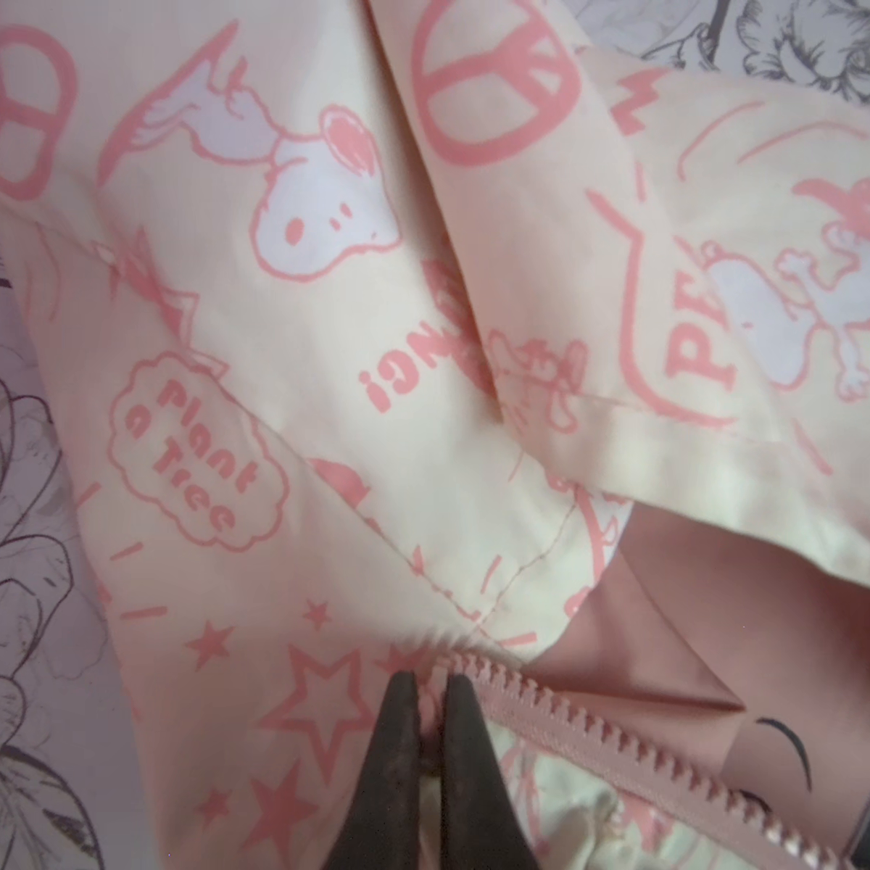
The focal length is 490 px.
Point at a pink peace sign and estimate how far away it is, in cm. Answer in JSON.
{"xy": [531, 52], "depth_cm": 8.5}
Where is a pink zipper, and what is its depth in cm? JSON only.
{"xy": [521, 705], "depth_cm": 9.2}
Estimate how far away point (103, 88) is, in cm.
9.7
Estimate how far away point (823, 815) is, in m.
0.11
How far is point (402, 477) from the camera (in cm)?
10.0
